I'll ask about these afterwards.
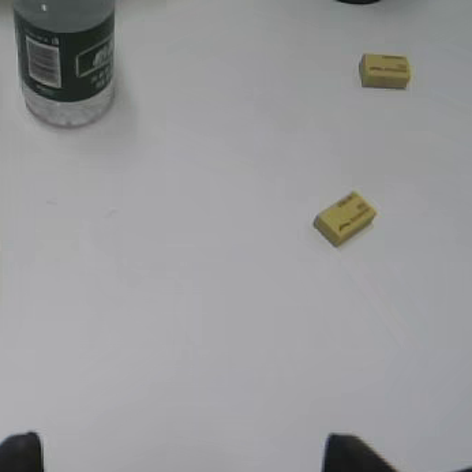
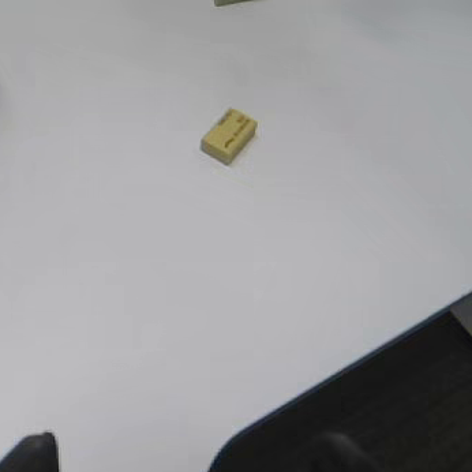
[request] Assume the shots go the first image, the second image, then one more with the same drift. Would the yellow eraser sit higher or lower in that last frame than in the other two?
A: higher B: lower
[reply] A: higher
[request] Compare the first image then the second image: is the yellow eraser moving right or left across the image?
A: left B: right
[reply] A: left
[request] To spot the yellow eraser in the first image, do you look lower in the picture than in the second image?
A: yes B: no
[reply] A: yes
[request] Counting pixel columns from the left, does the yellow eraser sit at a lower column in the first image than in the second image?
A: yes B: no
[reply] B: no
